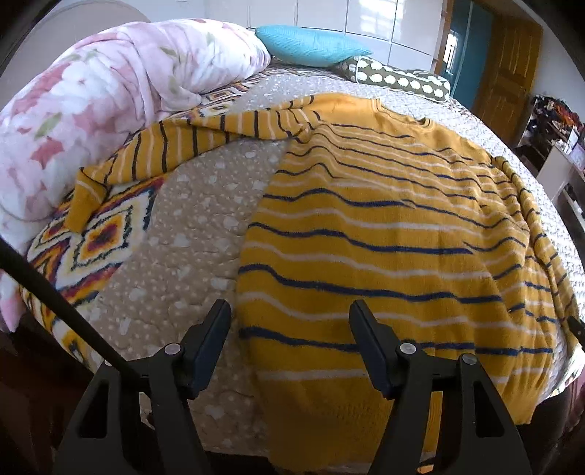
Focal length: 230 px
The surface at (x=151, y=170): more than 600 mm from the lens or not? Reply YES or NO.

NO.

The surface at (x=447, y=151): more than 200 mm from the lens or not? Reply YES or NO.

YES.

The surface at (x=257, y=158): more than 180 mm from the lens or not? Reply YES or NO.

YES.

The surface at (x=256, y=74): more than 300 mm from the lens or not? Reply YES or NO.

YES.

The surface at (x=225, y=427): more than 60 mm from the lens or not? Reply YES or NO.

YES.

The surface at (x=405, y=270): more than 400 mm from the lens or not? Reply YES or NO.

NO.

